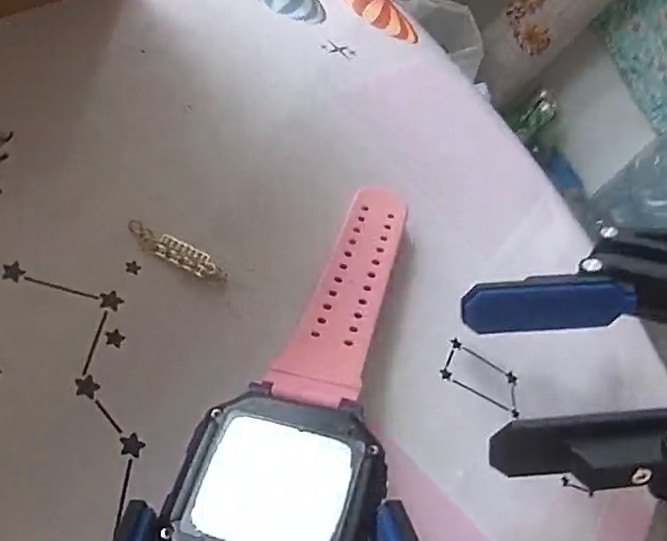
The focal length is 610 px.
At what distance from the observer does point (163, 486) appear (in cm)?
10.9

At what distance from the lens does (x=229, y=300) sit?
0.143 meters

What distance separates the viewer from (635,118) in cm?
164.8

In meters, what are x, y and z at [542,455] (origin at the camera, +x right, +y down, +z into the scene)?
(0.056, 0.046, 0.147)

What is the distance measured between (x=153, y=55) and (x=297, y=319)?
9.8cm

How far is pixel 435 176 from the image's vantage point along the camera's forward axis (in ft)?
0.759

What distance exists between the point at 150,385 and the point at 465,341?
0.343 feet

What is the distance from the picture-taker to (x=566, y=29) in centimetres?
150.0

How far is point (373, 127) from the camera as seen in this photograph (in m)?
0.226

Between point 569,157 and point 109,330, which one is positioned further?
point 569,157

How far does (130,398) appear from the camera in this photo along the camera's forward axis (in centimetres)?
11.5

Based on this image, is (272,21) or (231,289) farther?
(272,21)

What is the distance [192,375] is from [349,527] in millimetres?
47

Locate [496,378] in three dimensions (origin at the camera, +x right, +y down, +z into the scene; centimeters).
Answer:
(5.3, 3.3, 18.6)

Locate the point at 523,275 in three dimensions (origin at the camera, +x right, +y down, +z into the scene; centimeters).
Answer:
(7.5, 0.0, 23.2)

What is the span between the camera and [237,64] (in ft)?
0.656

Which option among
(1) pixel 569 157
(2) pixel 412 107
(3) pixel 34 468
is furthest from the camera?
(1) pixel 569 157

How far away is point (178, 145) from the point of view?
16.2 cm

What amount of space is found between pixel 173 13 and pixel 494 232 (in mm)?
147

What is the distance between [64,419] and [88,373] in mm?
11

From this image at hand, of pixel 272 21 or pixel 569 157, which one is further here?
pixel 569 157

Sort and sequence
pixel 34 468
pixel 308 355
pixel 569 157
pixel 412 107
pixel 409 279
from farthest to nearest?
pixel 569 157, pixel 412 107, pixel 409 279, pixel 308 355, pixel 34 468

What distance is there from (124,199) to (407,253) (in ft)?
0.299
